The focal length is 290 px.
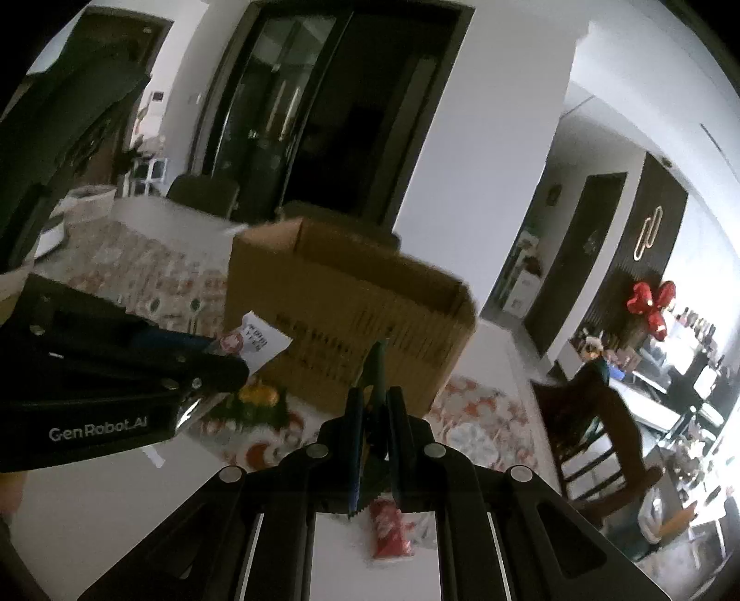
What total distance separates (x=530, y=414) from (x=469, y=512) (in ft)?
1.40

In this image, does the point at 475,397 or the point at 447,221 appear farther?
the point at 447,221

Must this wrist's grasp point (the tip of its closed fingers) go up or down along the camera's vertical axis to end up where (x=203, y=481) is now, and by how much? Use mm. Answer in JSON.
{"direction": "down", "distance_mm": 95}

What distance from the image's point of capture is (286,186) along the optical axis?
1.56 meters

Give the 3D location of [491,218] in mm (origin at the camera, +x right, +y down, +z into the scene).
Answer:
(576, -491, 1258)

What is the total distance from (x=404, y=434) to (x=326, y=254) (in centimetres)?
31.6

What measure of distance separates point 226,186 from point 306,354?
2.656 feet

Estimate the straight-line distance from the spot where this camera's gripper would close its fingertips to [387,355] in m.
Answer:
0.11

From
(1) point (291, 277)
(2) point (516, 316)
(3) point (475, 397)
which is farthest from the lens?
(2) point (516, 316)

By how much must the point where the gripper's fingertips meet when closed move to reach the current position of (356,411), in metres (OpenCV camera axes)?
(-0.007, -0.004, -0.035)

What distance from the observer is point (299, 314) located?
0.24 metres

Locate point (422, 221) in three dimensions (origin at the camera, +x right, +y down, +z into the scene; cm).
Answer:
(23.5, -48.1, 134.3)

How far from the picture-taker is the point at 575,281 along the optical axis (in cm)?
236.3

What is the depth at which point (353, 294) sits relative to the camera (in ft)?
0.73

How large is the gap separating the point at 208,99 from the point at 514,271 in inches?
146.61

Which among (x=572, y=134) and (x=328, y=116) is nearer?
(x=328, y=116)

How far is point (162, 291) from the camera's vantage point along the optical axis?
361 millimetres

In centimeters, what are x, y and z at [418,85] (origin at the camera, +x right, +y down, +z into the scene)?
(24.1, -127.9, 116.8)

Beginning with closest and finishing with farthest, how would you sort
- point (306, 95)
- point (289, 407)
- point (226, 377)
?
1. point (226, 377)
2. point (289, 407)
3. point (306, 95)

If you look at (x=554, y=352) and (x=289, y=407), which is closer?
(x=289, y=407)

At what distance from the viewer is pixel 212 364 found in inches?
4.30

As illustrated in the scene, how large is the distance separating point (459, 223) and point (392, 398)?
1.37 m

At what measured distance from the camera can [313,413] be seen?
282 mm

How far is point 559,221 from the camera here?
299.2cm

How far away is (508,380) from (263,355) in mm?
447

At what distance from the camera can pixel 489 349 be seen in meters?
0.55

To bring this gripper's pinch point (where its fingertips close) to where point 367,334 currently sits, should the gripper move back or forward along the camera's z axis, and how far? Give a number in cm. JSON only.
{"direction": "forward", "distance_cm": 10.4}
